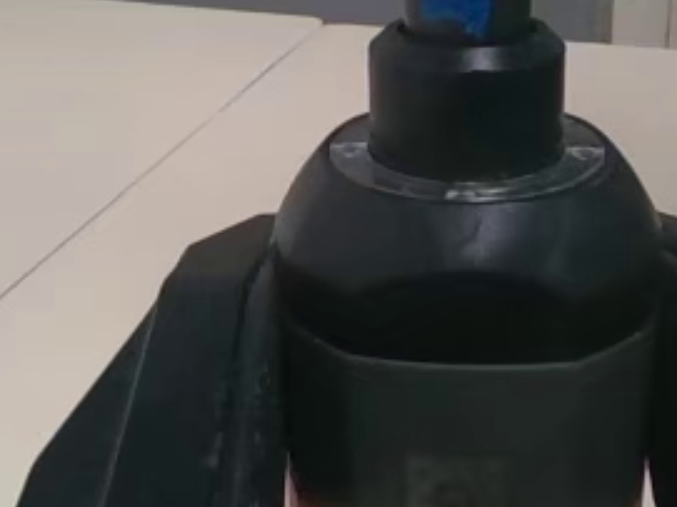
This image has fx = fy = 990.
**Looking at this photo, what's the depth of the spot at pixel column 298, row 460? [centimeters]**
8.8 centimetres.

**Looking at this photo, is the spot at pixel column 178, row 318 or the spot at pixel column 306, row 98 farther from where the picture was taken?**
The spot at pixel column 306, row 98.

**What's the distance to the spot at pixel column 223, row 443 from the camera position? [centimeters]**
6.5 centimetres.

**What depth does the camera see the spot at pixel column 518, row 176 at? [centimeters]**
7.7 centimetres.

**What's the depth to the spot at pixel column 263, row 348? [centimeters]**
7.6 centimetres.

